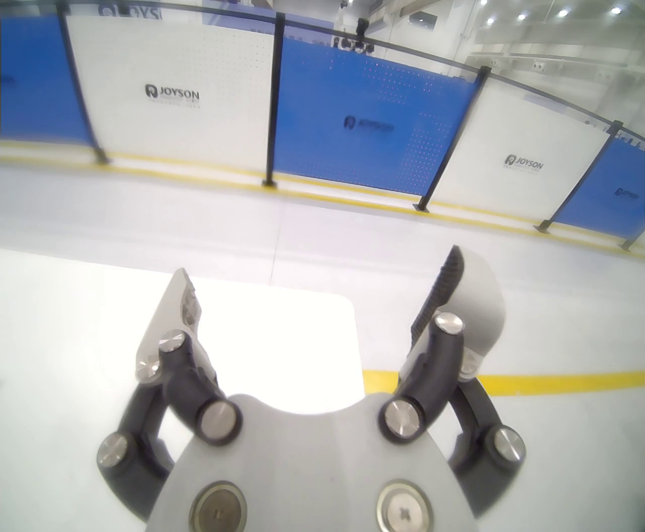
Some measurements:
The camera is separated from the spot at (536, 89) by 1.65 m.
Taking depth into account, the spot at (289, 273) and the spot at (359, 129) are 1.27 m apart.
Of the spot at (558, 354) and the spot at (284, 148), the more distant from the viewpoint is the spot at (284, 148).
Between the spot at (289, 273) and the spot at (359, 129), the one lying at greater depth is the spot at (359, 129).
